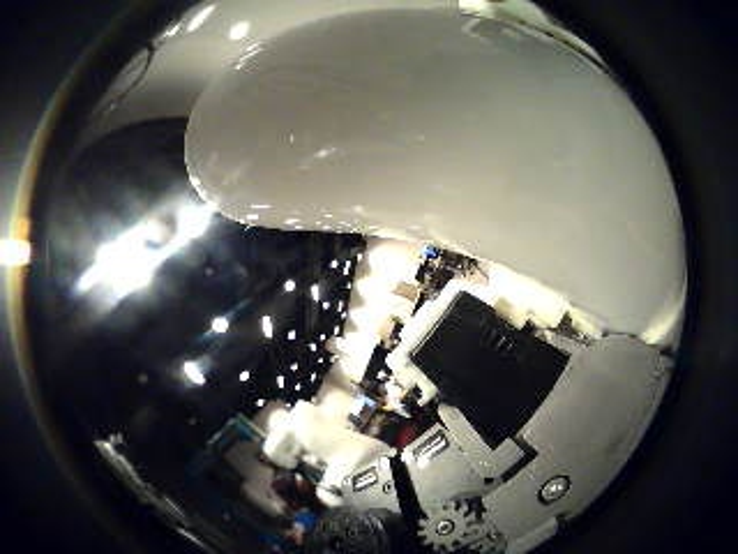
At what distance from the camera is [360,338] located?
6499 mm

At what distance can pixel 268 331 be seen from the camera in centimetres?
354.6

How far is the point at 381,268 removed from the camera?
19.585 ft

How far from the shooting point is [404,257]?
219.38 inches

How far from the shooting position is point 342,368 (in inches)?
267.47

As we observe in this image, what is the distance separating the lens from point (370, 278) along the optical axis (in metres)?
6.190

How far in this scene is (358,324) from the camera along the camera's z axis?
256.76 inches

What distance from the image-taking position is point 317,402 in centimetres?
622.8

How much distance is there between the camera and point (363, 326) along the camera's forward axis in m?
6.444
